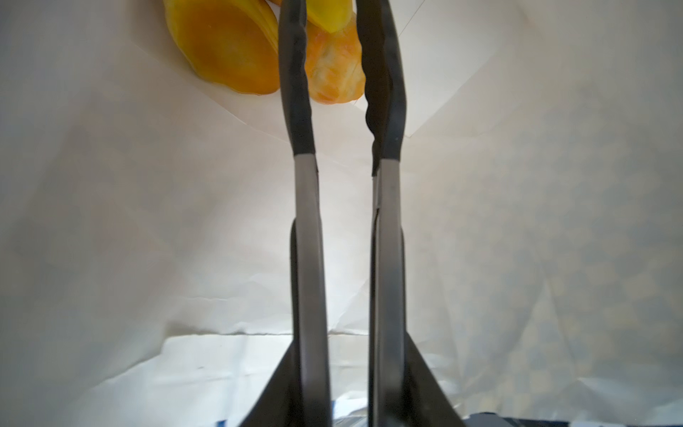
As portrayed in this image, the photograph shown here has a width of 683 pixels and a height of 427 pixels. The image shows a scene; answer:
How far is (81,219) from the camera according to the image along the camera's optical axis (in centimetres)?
19.6

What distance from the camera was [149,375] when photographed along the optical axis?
222 mm

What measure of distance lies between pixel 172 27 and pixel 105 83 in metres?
0.078

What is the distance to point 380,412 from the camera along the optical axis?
6.4cm

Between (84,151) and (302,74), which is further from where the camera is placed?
(84,151)

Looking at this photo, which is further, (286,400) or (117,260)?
(117,260)

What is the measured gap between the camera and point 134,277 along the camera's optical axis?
0.699ft

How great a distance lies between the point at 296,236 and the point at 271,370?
262mm

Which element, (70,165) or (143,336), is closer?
(70,165)

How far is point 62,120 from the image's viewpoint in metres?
0.188

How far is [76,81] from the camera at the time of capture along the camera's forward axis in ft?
0.623

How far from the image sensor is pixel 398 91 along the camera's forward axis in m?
0.084

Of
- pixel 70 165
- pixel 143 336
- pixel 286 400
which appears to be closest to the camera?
pixel 286 400

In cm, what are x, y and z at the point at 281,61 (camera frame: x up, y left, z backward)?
(4.9, 2.2, -8.4)

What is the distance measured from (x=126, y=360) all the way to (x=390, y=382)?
0.270 metres

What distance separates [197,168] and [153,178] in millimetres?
35

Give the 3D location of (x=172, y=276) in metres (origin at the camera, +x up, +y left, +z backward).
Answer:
(-0.058, 0.162, -0.225)

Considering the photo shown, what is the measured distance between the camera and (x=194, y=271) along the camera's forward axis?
0.759 ft

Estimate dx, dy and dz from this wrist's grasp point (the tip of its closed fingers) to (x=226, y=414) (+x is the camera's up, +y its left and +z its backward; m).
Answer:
(-0.150, 0.125, -0.158)

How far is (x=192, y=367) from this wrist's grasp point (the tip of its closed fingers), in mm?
227

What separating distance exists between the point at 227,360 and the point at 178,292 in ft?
0.278

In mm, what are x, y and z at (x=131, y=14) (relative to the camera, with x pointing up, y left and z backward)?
(152, 180, -200)

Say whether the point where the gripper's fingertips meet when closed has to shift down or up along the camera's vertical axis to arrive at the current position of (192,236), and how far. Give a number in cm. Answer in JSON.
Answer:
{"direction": "up", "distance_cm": 2.8}

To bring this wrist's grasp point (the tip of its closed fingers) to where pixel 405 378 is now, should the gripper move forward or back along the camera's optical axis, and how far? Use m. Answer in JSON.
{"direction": "back", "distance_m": 0.024}

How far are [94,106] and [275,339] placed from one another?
0.258 meters

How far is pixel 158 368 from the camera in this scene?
225 mm

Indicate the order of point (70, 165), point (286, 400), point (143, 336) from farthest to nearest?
point (143, 336) → point (70, 165) → point (286, 400)
